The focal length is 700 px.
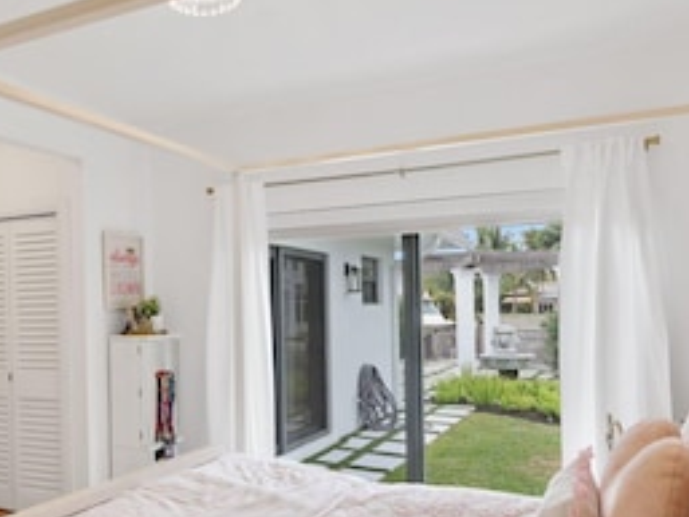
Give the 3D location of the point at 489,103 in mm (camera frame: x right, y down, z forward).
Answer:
(690, -766, 3727)

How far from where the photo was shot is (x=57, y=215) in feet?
13.3

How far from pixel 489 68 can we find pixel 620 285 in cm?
123

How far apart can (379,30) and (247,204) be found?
4.01 ft

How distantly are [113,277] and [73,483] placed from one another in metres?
1.27

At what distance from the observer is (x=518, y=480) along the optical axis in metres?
3.71

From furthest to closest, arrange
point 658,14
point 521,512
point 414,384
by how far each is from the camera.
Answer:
point 414,384 > point 658,14 > point 521,512

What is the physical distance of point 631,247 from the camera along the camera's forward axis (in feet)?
10.8

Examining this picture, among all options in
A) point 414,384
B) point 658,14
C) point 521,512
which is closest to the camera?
point 521,512

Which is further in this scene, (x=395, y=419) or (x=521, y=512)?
(x=395, y=419)

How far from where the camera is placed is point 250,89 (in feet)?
12.5

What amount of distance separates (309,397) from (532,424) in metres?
1.65

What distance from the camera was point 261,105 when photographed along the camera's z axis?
4117mm

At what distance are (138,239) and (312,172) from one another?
1.23 metres

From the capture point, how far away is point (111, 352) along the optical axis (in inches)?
159

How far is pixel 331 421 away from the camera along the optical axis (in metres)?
4.94

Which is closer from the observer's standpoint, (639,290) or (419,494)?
(419,494)

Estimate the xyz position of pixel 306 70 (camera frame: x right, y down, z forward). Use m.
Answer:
(-0.21, -0.92, 3.57)

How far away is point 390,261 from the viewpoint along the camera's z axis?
4.56 metres

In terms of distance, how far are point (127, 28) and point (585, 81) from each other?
7.00 ft

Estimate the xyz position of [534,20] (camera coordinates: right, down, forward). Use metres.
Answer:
(0.75, -0.97, 3.12)

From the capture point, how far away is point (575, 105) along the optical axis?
357cm
